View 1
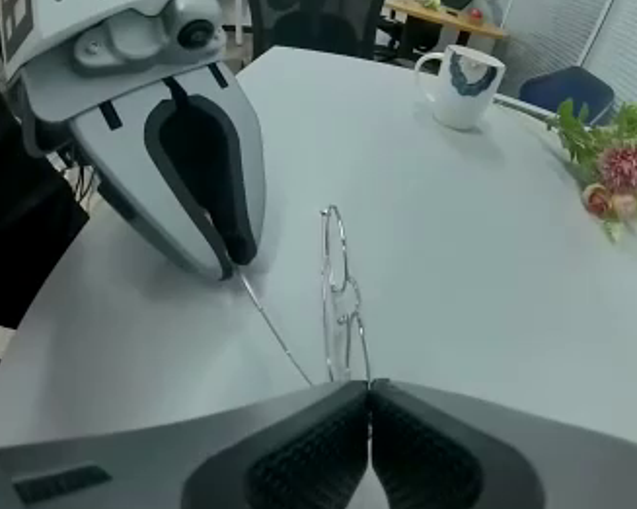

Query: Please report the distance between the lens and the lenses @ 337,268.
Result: Relative to the camera, the lenses @ 337,268 sits at a depth of 0.195 meters.
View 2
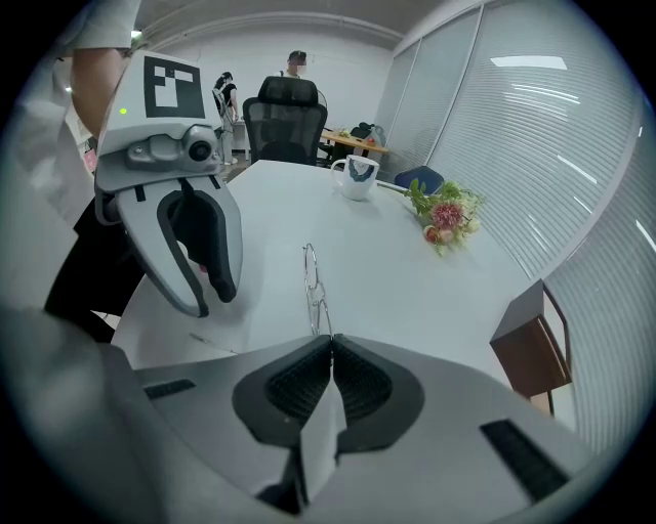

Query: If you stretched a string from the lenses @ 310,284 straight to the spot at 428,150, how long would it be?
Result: Going straight from the lenses @ 310,284 to the spot at 428,150 covers 1.395 meters.
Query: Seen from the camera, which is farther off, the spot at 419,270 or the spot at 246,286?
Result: Of the spot at 419,270 and the spot at 246,286, the camera is farther from the spot at 419,270.
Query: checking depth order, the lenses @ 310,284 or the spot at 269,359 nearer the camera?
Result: Of the two, the lenses @ 310,284 and the spot at 269,359, the one nearest the camera is the spot at 269,359.
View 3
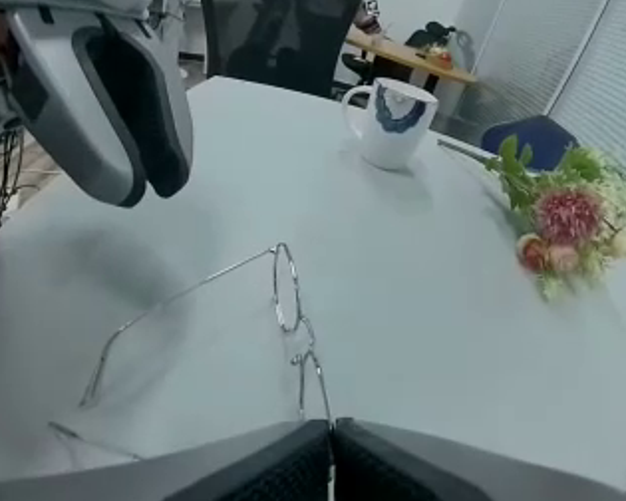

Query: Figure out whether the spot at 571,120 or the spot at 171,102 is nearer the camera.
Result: Comparing how far the spot at 171,102 and the spot at 571,120 are from the camera, the nearer is the spot at 171,102.
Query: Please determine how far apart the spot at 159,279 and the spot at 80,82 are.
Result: The distance separating the spot at 159,279 and the spot at 80,82 is roughly 0.124 meters.
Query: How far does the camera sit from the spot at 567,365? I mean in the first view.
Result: From where the picture was taken, the spot at 567,365 is about 0.149 meters away.
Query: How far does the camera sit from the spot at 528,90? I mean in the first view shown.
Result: The camera is separated from the spot at 528,90 by 0.872 meters.
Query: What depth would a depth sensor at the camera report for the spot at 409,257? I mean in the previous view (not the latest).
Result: The distance from the camera to the spot at 409,257 is 0.258 meters.
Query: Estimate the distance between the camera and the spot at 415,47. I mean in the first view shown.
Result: The camera is separated from the spot at 415,47 by 1.774 meters.
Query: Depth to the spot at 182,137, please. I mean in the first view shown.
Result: In camera coordinates, the spot at 182,137 has a depth of 0.163 meters.
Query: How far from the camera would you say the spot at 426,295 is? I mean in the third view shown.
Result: The image puts the spot at 426,295 at a depth of 0.219 meters.
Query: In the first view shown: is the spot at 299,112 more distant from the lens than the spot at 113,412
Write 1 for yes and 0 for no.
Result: 1
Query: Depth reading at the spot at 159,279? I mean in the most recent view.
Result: Seen from the camera, the spot at 159,279 lies at a depth of 0.188 meters.
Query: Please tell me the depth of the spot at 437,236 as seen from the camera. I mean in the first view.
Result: From the look of it, the spot at 437,236 is 0.216 meters from the camera.
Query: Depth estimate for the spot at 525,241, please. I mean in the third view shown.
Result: The estimated depth of the spot at 525,241 from the camera is 0.271 meters.
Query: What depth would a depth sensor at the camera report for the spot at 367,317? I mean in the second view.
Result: The camera sees the spot at 367,317 at a depth of 0.169 meters.
